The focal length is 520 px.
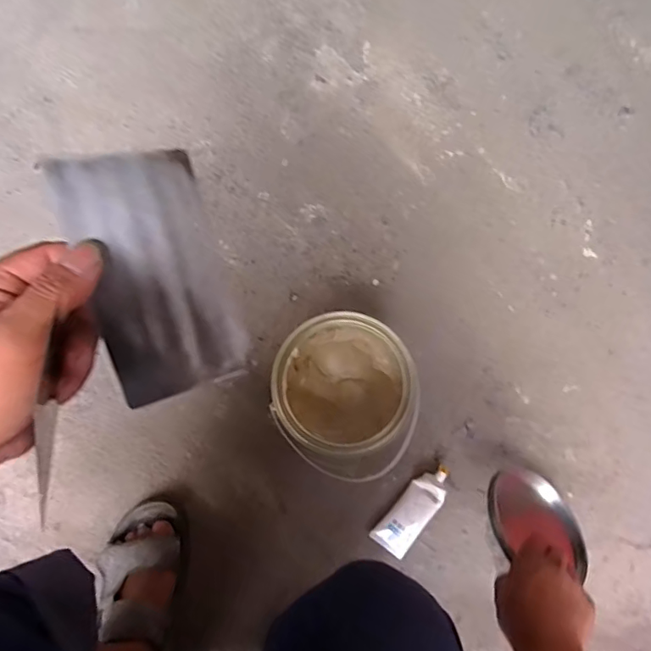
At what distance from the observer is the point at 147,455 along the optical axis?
720mm

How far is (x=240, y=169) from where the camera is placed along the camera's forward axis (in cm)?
80.9

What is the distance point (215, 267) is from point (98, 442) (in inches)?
11.64

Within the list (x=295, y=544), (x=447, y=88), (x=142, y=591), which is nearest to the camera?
(x=142, y=591)

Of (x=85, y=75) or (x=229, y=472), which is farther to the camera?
(x=85, y=75)

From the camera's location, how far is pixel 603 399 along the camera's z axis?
2.437 feet

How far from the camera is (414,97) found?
2.747 ft

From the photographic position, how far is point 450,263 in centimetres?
77.4

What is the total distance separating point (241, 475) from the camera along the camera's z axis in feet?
2.35

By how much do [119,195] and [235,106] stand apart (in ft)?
2.00

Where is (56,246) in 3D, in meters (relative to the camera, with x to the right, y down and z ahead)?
(-0.143, -0.042, 0.277)

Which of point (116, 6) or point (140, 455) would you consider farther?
point (116, 6)

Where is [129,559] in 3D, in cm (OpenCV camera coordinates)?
(-24.3, 29.0, 64.6)

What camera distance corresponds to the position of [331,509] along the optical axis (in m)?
0.71

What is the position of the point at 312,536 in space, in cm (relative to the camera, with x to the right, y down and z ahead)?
(-1.8, 28.3, 69.8)

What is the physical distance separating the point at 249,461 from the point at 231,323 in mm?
461

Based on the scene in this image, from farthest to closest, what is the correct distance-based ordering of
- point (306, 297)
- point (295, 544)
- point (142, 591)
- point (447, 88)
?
1. point (447, 88)
2. point (306, 297)
3. point (295, 544)
4. point (142, 591)

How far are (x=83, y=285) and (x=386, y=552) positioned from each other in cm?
57.5

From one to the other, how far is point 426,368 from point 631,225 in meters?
0.39

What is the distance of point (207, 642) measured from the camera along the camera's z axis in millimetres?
655

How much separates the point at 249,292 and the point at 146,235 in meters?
0.47

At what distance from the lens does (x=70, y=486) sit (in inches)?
28.05

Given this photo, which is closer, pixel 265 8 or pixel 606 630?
pixel 606 630
